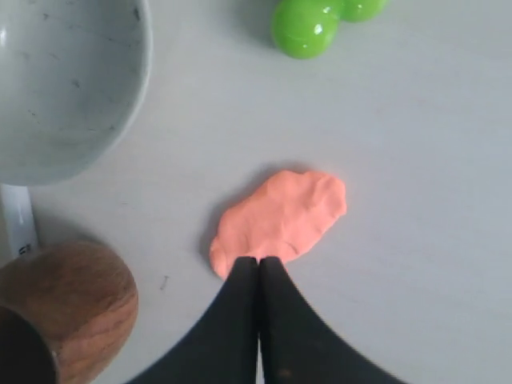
**Fingertips: closer than 20 centimetres to the clay at (280, 222)? Format: JSON**
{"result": true}

